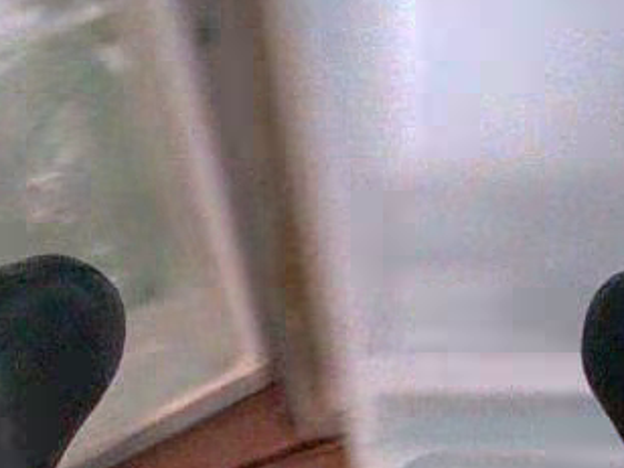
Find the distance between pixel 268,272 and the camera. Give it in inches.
17.1 in.

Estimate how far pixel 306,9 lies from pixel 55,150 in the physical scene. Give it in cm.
30.6 cm.

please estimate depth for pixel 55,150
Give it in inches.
19.0 in.

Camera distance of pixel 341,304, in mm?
306 mm.

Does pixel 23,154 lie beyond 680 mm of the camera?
Nope.

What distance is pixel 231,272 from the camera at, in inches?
18.9 in.

